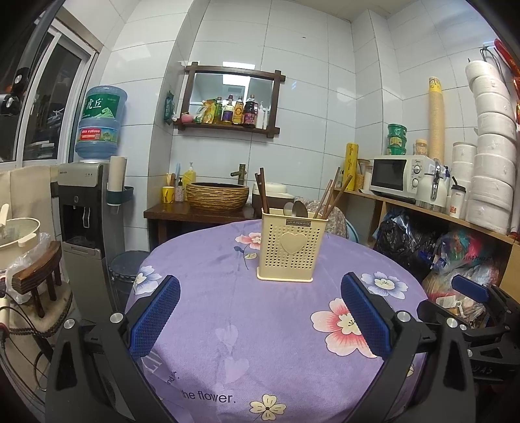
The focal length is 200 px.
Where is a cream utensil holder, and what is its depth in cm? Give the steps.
Location: (290, 249)
Edges: (260, 243), (319, 249)
Size in the image = sqrt((319 - 260)**2 + (249 - 243)**2) = 59 px
True size ~ 13.1 cm
Distance = focal length * true size / size in the image = 200 * 13.1 / 59 = 44.4 cm
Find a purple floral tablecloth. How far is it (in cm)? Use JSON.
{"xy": [227, 309], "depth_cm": 32.4}
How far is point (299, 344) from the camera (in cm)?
25.5
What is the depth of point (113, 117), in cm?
70.3
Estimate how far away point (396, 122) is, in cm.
115.6
